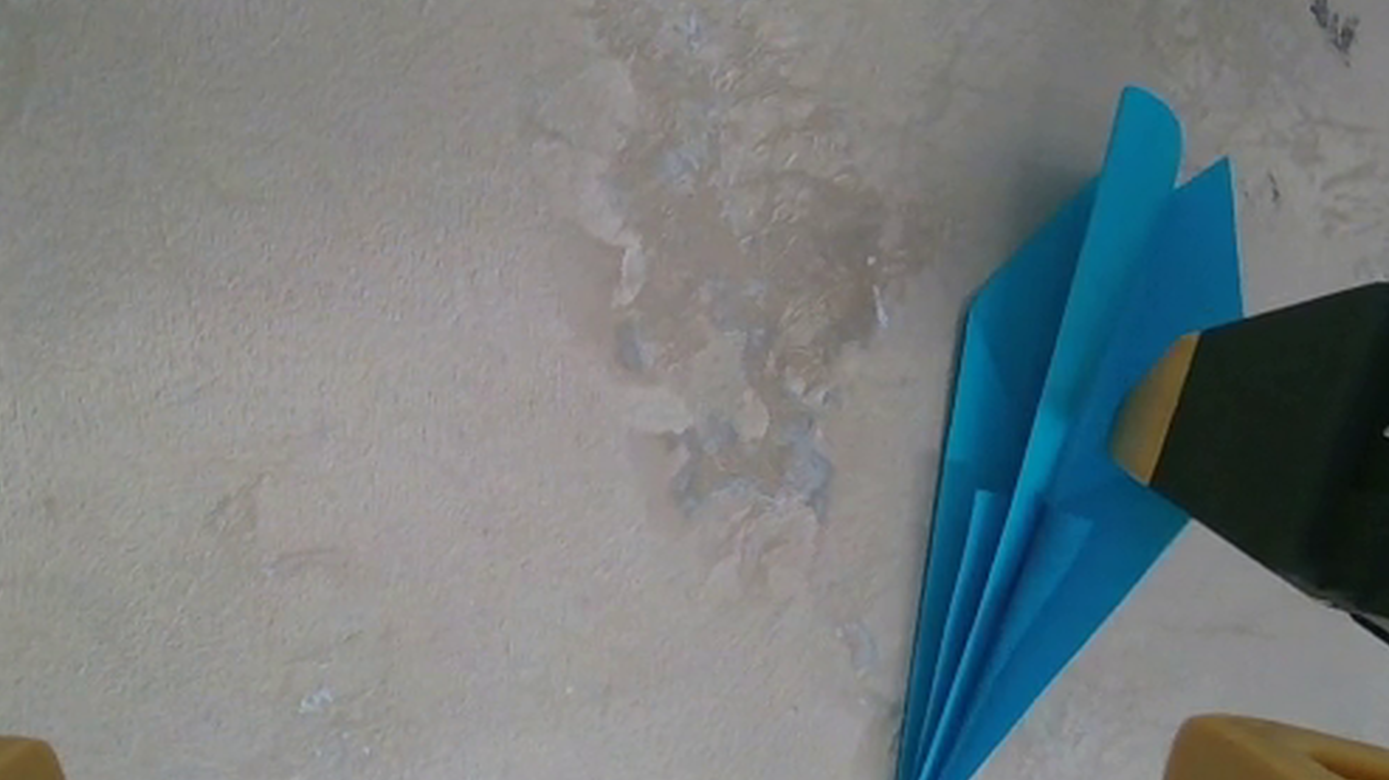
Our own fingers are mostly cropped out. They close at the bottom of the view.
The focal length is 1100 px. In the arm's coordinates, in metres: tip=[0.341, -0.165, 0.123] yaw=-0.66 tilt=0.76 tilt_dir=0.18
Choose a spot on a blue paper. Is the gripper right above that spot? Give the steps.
Blue paper: at (1046, 536)
Where the gripper would land: (265, 620)
Error right in the picture: about 0.181 m
Error up in the picture: about 0.010 m
Picture right, in the arm's axes = (cos(yaw), sin(yaw)) = (cos(-0.66), sin(-0.66)) = (0.790, -0.613)
Picture up, in the arm's axes = (-sin(yaw), cos(yaw)) = (0.613, 0.790)
Move = error right * picture right + error up * picture up = 0.181 * (0.790, -0.613) + 0.010 * (0.613, 0.790) = (0.149, -0.103) m
New position = tip + move = (0.341, -0.165) + (0.149, -0.103) = (0.490, -0.268) m
Distance to move = sqrt(0.149^2 + (-0.103)^2) = 0.181 m
Lined up (within 0.02 m)? 0.181 >= 0.02, so no
